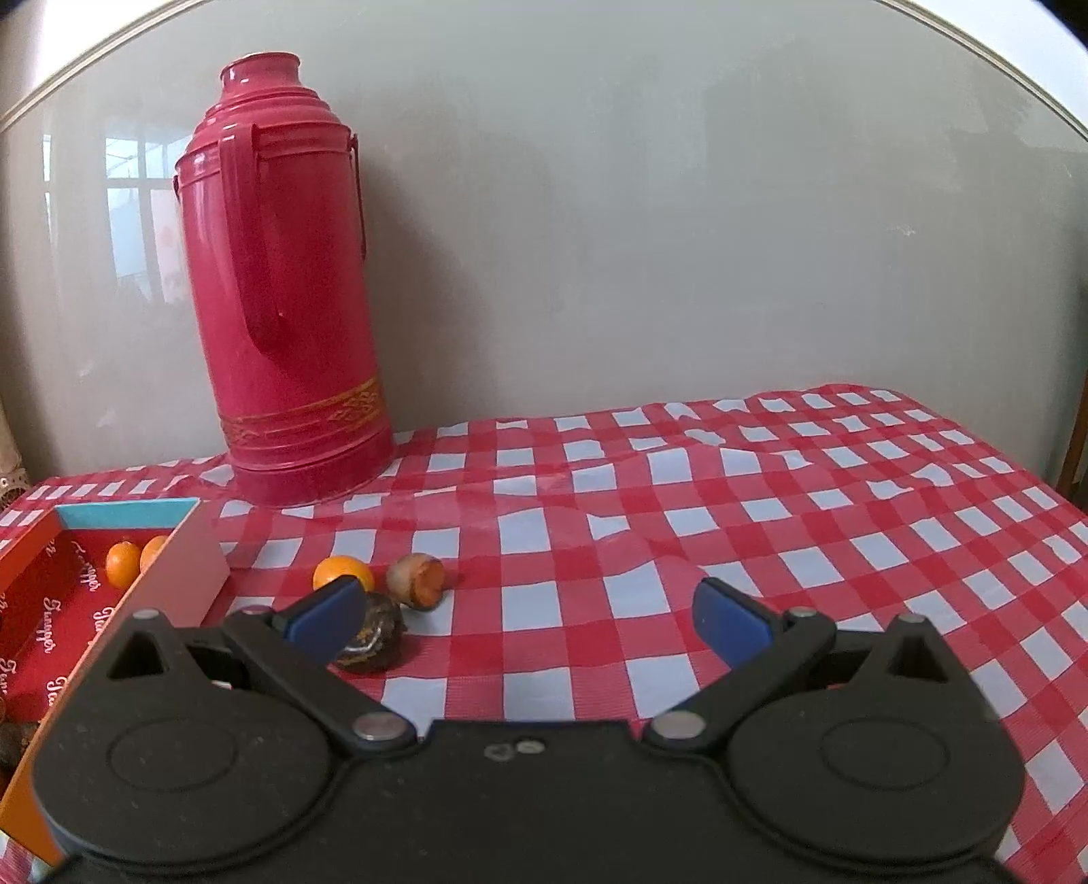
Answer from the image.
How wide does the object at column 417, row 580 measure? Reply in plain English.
About 3.2 cm across.

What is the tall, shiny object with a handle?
A red thermos flask

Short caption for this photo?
Gripper over a checkered tablecloth

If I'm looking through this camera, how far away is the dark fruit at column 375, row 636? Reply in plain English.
Close to 21.4 cm.

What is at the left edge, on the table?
It is an open box with a red interior and small orange fruits inside.

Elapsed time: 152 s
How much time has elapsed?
152 s

